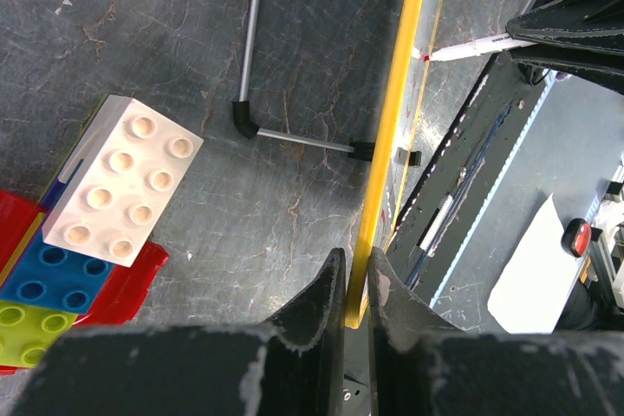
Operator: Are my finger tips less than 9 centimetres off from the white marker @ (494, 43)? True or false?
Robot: false
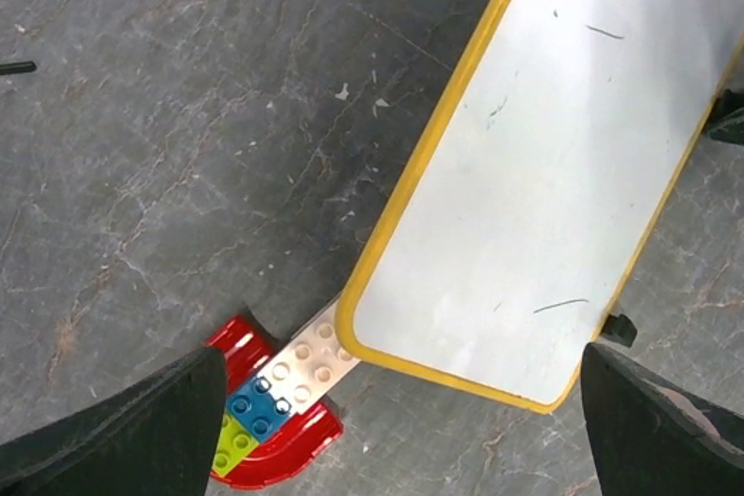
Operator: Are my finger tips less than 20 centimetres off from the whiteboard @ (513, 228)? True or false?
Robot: true
